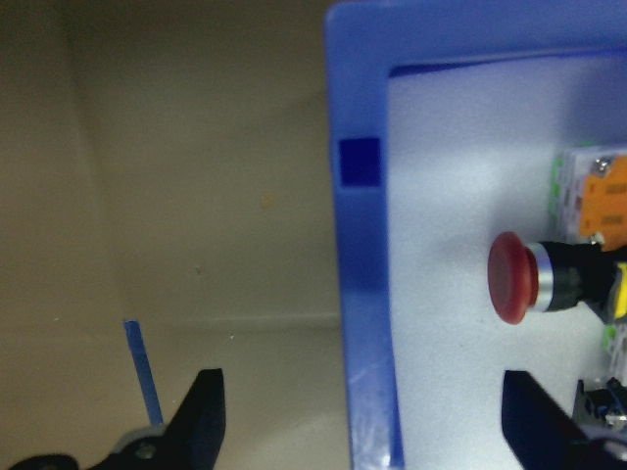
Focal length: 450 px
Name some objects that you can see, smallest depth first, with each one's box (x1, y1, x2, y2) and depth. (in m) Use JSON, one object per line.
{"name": "orange electrical component", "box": [580, 156, 627, 251], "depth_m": 0.164}
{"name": "red emergency stop button", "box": [488, 232, 538, 324], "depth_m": 0.176}
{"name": "blue tape strip", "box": [123, 320, 164, 425], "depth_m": 0.272}

